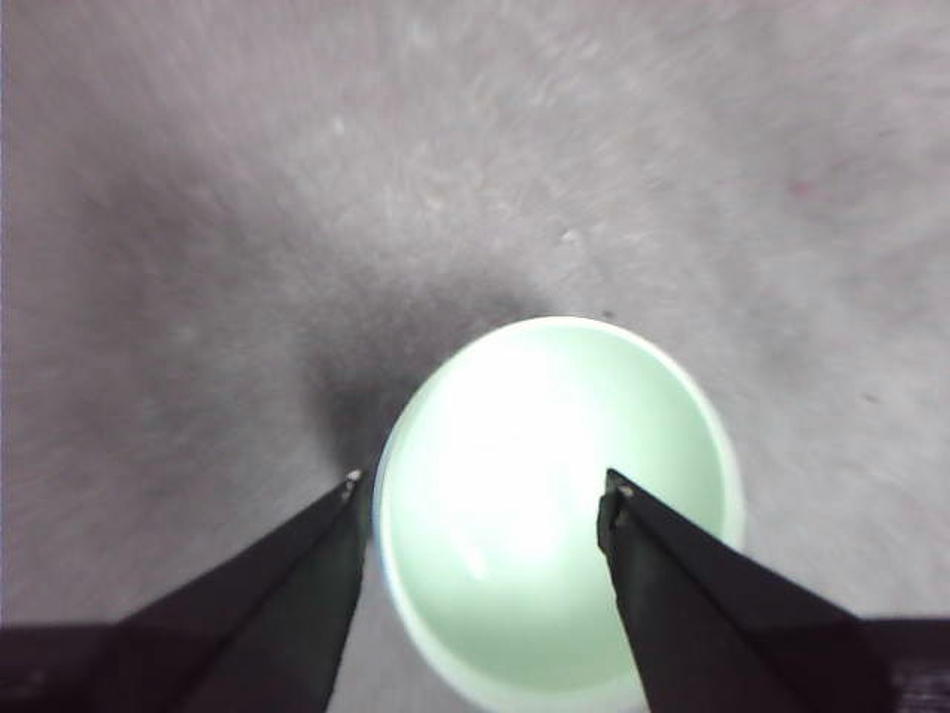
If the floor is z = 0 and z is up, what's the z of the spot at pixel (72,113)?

0.0in.

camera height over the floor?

12.3in.

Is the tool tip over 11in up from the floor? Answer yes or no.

No.

